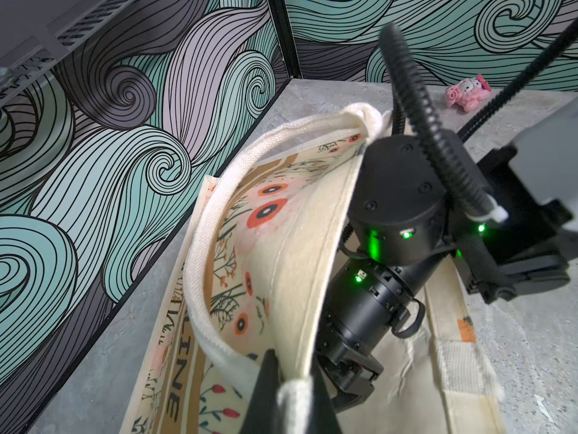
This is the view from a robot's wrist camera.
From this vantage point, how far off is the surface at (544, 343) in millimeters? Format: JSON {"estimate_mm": 284}
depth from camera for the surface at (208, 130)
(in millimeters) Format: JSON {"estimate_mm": 588}
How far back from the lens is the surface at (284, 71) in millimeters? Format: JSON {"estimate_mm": 740}
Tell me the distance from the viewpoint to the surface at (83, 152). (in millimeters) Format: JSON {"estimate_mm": 415}
